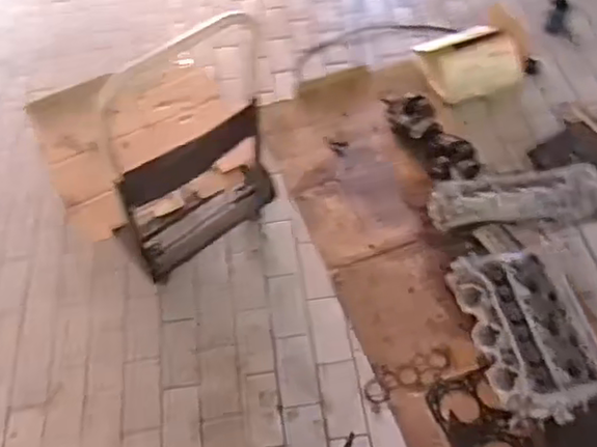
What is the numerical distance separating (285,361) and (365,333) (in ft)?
0.749

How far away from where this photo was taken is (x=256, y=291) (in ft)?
6.423

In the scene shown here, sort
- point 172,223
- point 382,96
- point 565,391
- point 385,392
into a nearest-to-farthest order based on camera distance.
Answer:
1. point 565,391
2. point 385,392
3. point 172,223
4. point 382,96

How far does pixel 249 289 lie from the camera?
196.6 cm

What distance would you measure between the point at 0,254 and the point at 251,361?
2.883 ft

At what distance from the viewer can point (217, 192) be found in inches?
81.12

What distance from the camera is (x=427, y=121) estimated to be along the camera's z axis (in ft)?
7.196

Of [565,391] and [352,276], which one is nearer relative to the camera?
[565,391]

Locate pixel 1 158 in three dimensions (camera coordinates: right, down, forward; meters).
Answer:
(-0.958, -0.211, 2.179)

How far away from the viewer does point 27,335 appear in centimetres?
196.7

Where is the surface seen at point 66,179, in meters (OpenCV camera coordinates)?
(-0.725, -0.137, 2.122)

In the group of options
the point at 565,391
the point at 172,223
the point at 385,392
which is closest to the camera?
the point at 565,391

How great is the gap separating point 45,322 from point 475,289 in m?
1.211

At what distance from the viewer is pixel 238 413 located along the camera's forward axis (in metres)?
1.774

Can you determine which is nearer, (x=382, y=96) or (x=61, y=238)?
(x=61, y=238)

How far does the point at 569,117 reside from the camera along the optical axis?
2340 mm

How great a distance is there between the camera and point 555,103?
239.9 centimetres

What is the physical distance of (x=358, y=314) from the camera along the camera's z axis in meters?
1.879

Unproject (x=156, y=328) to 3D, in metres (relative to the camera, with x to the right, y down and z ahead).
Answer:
(-0.402, 0.295, 1.936)

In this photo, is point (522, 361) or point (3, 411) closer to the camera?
point (522, 361)

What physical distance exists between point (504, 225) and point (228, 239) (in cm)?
79.4

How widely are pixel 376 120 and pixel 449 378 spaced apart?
97.3 cm

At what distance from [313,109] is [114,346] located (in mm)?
1105
